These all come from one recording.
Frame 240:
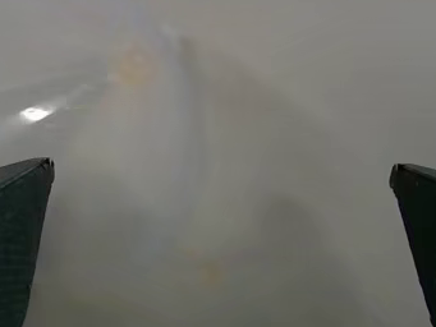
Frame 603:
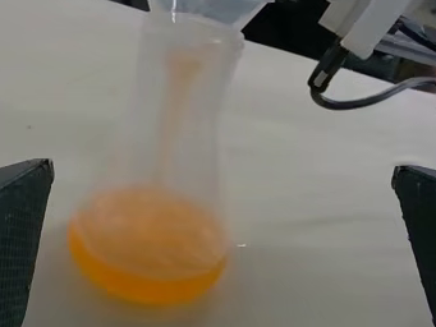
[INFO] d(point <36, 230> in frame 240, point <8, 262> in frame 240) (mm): 15
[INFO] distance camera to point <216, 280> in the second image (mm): 297
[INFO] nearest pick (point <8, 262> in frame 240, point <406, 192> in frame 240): point <8, 262> in frame 240
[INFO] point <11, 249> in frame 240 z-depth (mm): 76
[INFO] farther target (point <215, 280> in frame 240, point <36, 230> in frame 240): point <215, 280> in frame 240
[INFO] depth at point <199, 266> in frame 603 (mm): 284
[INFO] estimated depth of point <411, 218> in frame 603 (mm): 98
